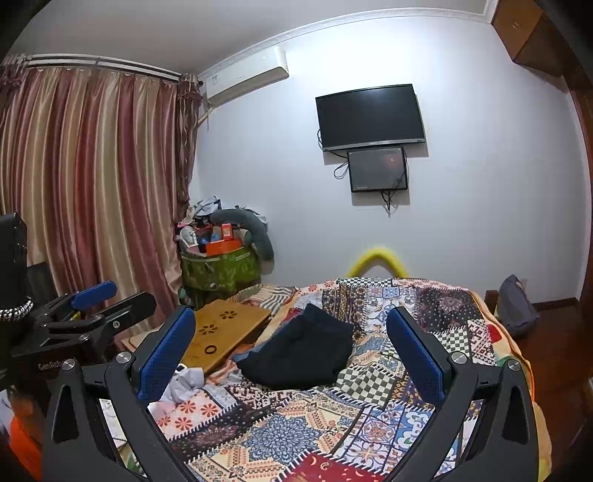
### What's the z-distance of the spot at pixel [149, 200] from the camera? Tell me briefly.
The depth is 1.63 metres.

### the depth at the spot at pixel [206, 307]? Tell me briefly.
Roughly 1.04 metres from the viewpoint.

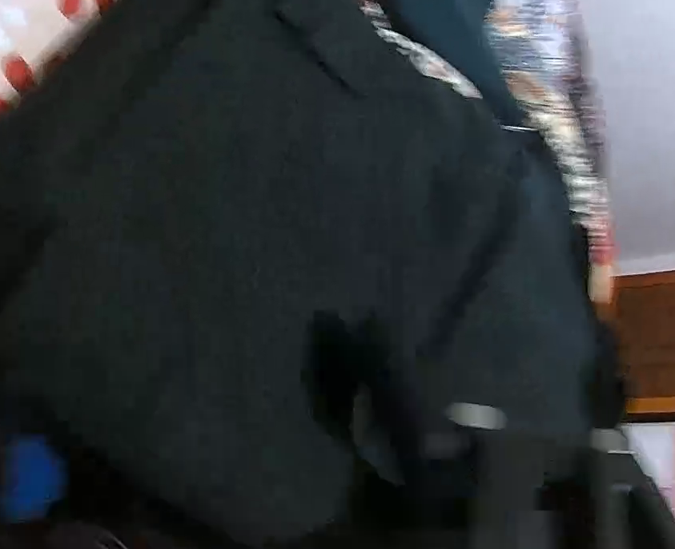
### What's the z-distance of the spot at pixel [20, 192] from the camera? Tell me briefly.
The depth is 0.08 metres.

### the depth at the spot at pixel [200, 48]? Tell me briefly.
Roughly 0.12 metres from the viewpoint.

